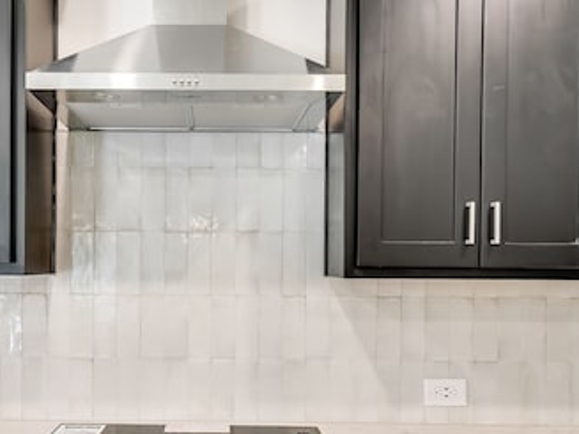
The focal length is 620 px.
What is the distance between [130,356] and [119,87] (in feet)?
3.10

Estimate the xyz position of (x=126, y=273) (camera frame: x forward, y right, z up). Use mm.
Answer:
(2067, -564, -195)

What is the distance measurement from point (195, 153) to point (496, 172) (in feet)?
3.08

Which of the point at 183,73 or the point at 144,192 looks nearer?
the point at 183,73

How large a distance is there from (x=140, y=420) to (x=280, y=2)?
1518 mm

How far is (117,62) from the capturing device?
1684 millimetres

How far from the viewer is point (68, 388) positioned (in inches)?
79.1

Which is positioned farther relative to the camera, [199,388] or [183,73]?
[199,388]

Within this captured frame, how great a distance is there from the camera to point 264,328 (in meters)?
2.12

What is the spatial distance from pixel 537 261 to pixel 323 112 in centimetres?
75

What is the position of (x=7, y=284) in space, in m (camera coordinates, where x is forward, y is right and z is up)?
(2.00, -0.97, -0.23)

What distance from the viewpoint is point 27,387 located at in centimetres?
198

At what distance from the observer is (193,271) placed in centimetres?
210

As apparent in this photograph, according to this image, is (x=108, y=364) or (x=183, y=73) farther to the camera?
(x=108, y=364)

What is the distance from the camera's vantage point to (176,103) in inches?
69.8

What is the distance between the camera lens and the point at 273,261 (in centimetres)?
214

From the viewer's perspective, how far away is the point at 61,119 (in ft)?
6.55

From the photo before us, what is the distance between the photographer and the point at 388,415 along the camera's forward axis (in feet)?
7.02

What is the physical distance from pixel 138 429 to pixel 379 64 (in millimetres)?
1344

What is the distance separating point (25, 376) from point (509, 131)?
170 cm

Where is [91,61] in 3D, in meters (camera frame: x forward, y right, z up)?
(1.70, -0.56, 0.44)
